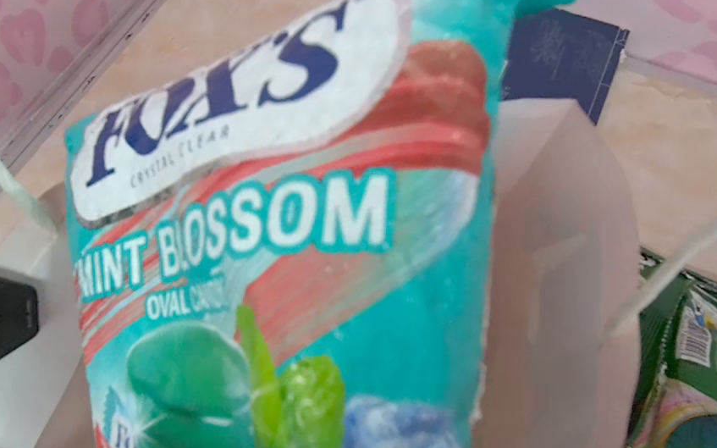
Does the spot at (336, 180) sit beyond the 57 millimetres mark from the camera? Yes
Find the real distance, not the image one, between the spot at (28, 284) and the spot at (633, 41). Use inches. 22.2 inches
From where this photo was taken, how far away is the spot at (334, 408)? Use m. 0.073 metres
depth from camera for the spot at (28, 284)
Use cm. 15.7 centimetres
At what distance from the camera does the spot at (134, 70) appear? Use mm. 556 millimetres
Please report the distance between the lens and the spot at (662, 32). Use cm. 55.5 centimetres
